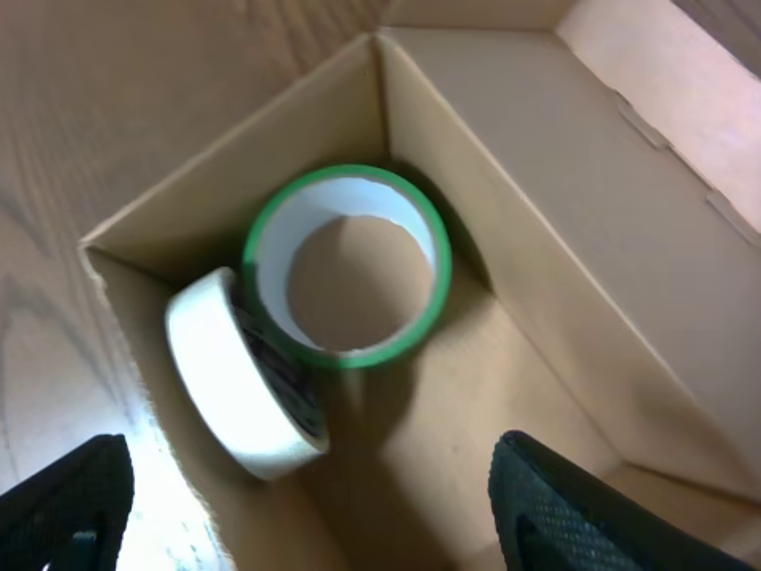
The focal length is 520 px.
- If this image loads line by line from the top down, which of the off-white adhesive tape roll at (248, 387) or the green tape roll at (347, 189) appears on screen first?
= the green tape roll
- With y growing downward, would a filter keeping objects whose y is smaller than the y of the green tape roll at (347, 189) keep the off-white adhesive tape roll at (248, 387)?
= no
